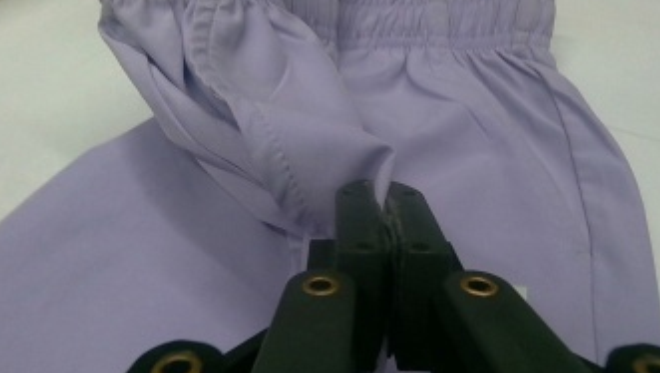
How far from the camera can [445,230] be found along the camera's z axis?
14.7 centimetres

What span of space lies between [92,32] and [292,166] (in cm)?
23.4

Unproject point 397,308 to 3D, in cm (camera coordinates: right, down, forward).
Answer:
(1.3, 2.3, 7.9)

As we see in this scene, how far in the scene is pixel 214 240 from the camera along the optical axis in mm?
157

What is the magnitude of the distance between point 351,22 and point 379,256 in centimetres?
17.5

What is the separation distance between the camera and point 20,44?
0.29 meters

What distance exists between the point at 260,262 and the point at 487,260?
74mm

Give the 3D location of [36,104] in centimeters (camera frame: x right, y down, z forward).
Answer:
(-15.8, -4.4, 23.8)

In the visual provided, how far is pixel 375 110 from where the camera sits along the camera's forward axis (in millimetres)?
196

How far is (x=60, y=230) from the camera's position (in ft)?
0.55

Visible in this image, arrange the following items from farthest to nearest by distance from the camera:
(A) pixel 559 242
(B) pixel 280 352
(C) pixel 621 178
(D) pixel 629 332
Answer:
(C) pixel 621 178, (A) pixel 559 242, (D) pixel 629 332, (B) pixel 280 352

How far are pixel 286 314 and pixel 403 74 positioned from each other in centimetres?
17.0

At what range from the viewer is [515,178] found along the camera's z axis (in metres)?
0.16

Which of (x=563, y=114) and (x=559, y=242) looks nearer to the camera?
(x=559, y=242)

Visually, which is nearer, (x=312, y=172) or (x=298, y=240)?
(x=312, y=172)

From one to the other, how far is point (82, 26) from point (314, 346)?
0.32m

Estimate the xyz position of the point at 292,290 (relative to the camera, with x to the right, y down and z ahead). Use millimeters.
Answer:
(-6, 17, 70)

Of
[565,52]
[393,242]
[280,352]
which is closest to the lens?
[280,352]

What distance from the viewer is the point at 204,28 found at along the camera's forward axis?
176 mm

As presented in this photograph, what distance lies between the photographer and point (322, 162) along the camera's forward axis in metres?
0.13

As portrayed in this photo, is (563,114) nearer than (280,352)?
No

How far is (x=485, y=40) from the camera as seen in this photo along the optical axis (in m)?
0.22

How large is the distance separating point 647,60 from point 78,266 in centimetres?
27.6
